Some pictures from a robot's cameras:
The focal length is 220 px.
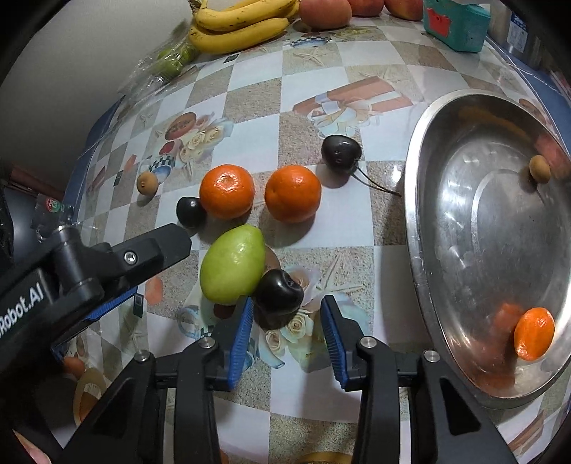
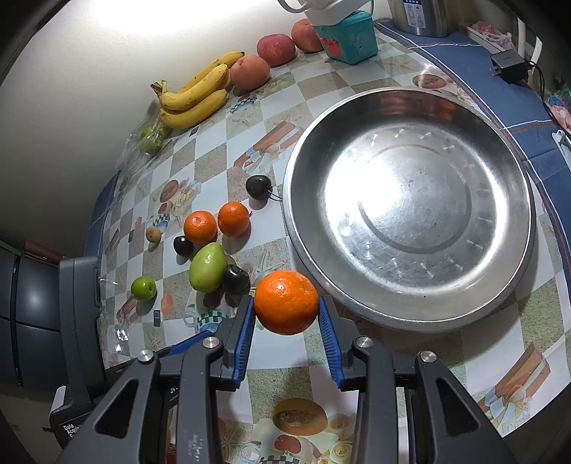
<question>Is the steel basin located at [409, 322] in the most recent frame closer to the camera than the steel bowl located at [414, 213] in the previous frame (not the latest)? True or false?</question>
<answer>false</answer>
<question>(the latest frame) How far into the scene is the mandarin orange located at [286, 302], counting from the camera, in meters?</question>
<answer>0.11 meters</answer>
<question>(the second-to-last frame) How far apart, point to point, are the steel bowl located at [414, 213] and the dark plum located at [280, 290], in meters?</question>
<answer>0.08 meters</answer>
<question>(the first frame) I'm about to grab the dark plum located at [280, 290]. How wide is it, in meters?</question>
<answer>0.03 meters</answer>
